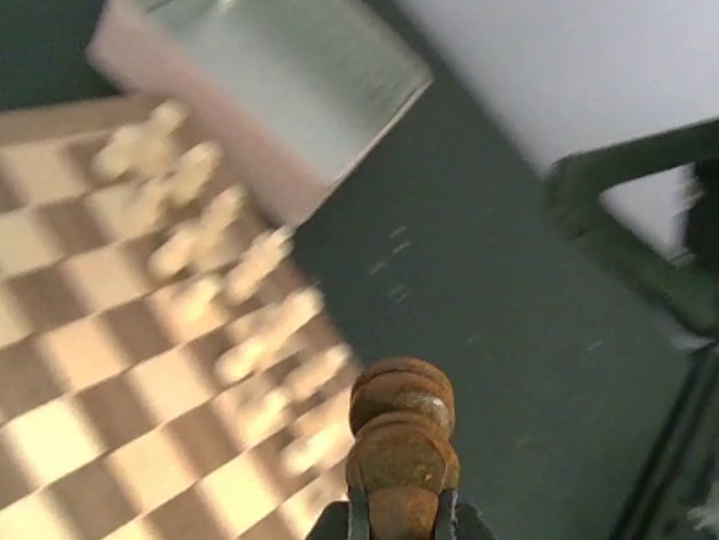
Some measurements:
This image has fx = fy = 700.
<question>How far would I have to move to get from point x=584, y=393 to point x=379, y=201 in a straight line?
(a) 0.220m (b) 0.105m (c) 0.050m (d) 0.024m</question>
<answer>(a) 0.220m</answer>
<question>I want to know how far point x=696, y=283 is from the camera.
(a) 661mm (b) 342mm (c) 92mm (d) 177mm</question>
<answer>(d) 177mm</answer>
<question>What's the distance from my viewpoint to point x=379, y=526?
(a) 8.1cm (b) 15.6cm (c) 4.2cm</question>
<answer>(a) 8.1cm</answer>
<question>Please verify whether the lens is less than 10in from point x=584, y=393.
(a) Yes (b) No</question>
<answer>(b) No</answer>
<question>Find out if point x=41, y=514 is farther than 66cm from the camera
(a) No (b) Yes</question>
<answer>(a) No</answer>
